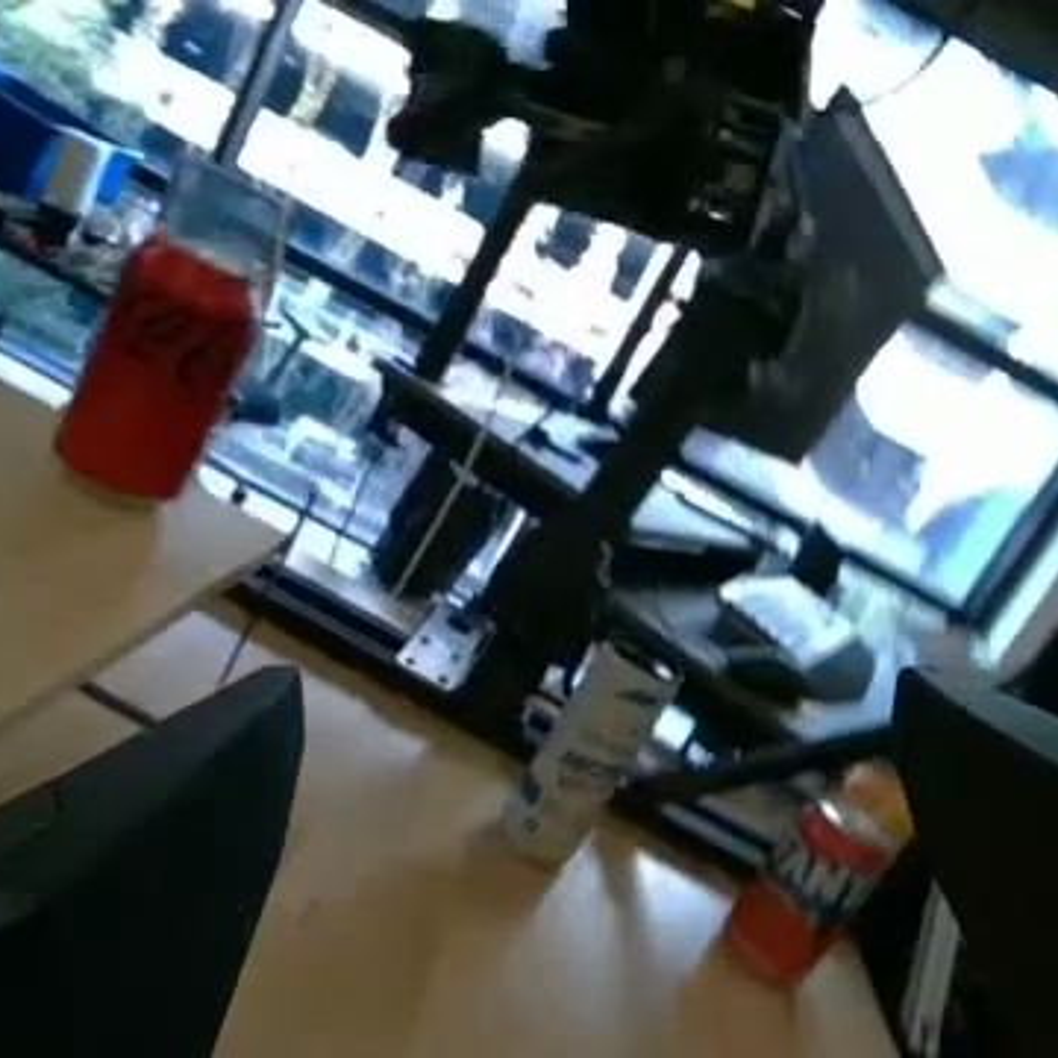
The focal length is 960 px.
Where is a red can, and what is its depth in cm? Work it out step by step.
Position in the image: (174, 339)
Endpoints: (107, 489), (208, 260)
Apparent size = sqrt((208 - 107)^2 + (489 - 260)^2) = 250 px
Physical size ≈ 11.9 cm
Distance from the camera = focal length * physical size / apparent size = 960 * 11.9 / 250 = 45.7 cm
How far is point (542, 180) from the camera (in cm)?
38.6
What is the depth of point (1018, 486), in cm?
361.8
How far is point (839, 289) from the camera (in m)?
1.20
